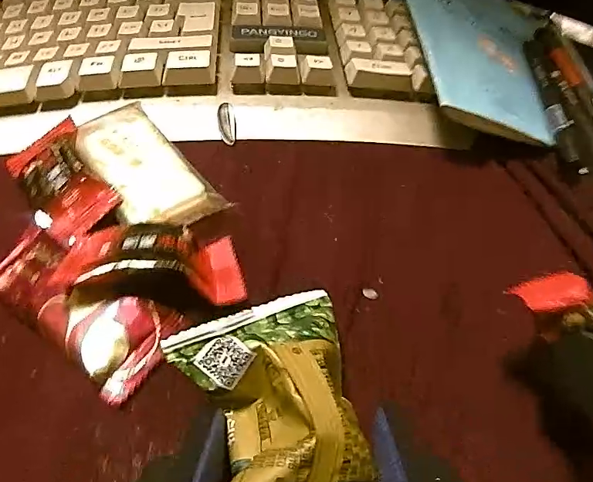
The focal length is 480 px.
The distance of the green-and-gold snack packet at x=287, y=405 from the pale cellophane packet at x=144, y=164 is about 13 cm.
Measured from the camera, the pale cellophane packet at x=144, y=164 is 19 cm away.
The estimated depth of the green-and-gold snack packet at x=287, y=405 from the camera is 11 cm.
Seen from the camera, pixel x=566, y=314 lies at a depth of 12 cm.
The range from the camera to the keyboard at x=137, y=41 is 24 cm.
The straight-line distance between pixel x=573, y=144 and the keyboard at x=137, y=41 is 24 cm.
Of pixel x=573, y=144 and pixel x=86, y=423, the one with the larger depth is pixel x=573, y=144.
